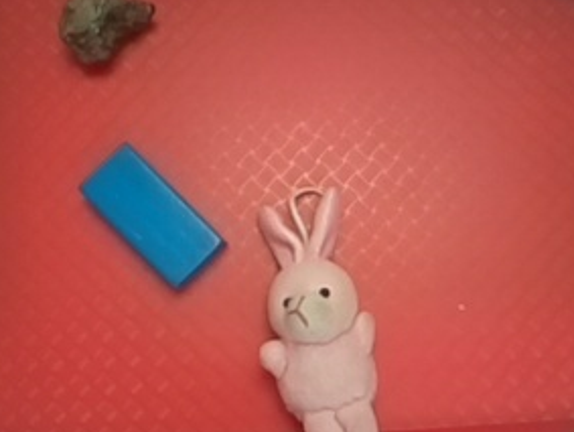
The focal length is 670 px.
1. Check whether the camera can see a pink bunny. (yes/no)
Yes
